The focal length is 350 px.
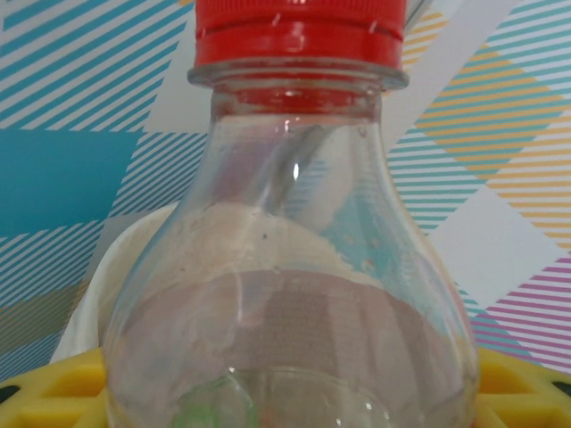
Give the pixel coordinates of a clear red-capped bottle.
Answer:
[294, 303]

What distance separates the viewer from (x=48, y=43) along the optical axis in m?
0.161

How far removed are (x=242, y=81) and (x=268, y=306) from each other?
0.129 feet

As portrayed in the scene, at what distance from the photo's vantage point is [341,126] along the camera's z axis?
0.205ft

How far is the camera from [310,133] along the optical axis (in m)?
0.063

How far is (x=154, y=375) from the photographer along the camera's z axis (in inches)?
2.15

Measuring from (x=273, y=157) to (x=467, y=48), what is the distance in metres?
0.330

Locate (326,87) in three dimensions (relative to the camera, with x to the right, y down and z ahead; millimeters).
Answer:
(8, -22, 60)

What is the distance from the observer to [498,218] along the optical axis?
32.0 centimetres

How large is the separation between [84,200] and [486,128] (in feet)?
1.118

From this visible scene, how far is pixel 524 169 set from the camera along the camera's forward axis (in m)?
0.303

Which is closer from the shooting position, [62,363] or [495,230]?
[62,363]

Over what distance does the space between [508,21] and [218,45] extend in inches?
13.15

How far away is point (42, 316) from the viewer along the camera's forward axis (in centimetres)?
32.9

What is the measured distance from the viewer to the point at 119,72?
0.646 ft

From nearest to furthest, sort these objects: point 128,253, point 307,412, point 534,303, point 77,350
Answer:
point 307,412 → point 77,350 → point 128,253 → point 534,303

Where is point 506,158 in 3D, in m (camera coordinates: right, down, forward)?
(0.201, -0.051, 0.309)

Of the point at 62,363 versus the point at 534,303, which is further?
the point at 534,303
